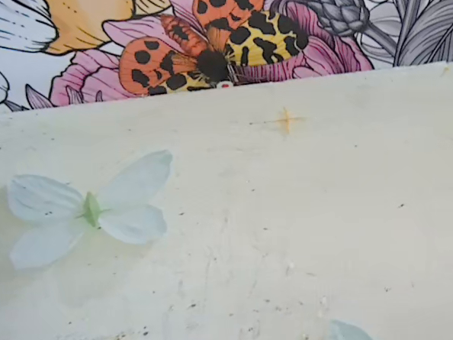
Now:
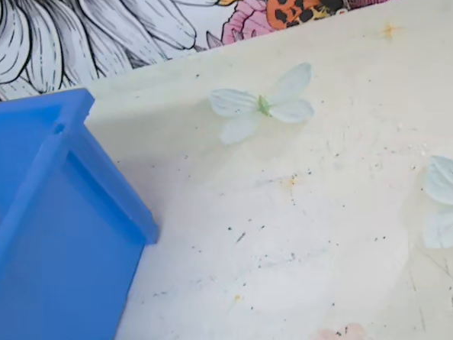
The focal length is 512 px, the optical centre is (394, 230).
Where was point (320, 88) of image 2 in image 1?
[181, 192]
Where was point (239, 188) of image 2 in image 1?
out of view
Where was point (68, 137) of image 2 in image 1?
out of view
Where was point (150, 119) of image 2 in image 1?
out of view
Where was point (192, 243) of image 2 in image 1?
out of view
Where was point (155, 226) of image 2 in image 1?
out of view
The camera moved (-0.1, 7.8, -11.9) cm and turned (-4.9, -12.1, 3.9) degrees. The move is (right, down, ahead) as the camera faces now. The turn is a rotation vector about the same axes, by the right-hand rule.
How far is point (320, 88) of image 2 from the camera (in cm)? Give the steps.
In image 1: (181, 192)
Lens distortion: small, but non-square pixels can throw off triangulation
Estimated depth: about 48.3 cm
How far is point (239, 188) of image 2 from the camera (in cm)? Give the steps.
In image 1: out of view, so can't triangulate
Estimated depth: about 42.6 cm
